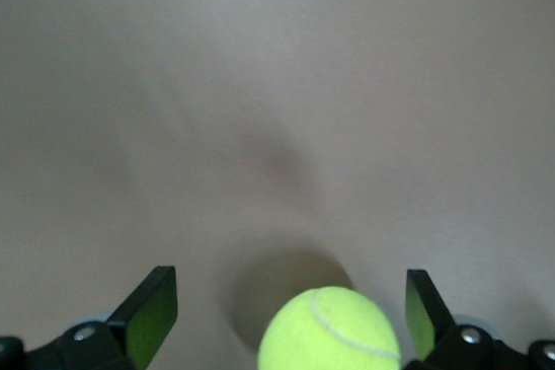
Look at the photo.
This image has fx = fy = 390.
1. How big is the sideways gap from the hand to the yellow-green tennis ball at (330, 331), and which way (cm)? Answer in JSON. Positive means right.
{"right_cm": 1.5}
